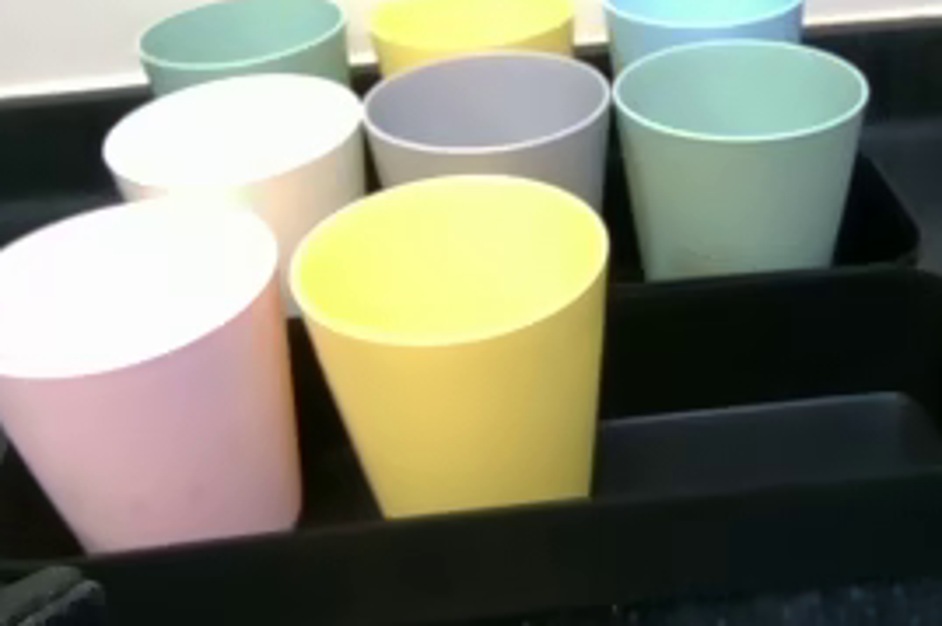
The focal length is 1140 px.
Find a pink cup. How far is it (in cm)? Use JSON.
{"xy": [113, 316], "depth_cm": 30.7}
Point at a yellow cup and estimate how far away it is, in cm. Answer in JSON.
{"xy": [449, 274], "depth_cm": 31.9}
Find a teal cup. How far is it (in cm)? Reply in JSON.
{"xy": [737, 106], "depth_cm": 41.4}
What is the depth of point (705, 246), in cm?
36.9
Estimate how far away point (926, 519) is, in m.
0.28
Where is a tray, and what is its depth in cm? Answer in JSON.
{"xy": [821, 403], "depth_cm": 36.4}
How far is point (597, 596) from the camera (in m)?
0.29
